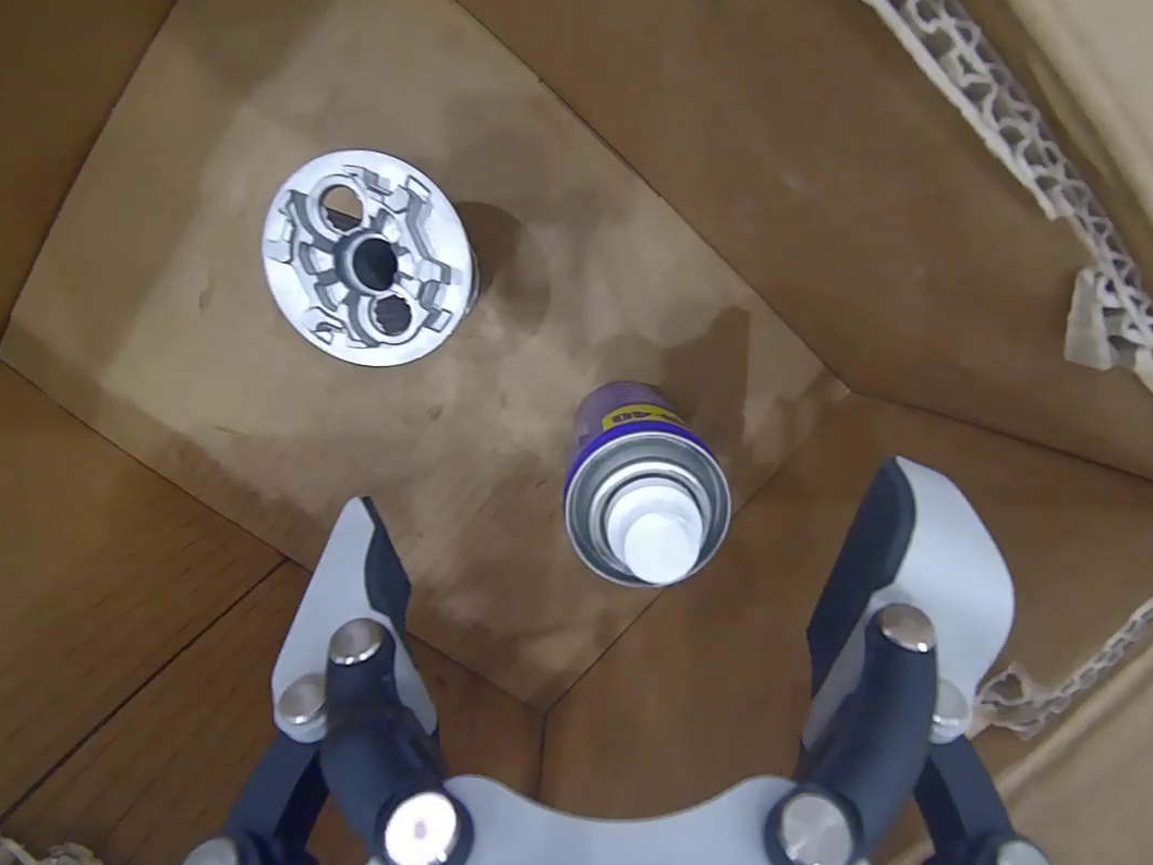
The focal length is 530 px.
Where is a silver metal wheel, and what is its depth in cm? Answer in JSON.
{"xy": [367, 258], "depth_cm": 14.9}
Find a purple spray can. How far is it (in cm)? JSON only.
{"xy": [647, 501], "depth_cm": 12.1}
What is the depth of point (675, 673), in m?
0.20
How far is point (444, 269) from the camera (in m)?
0.15
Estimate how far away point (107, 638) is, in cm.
15.7
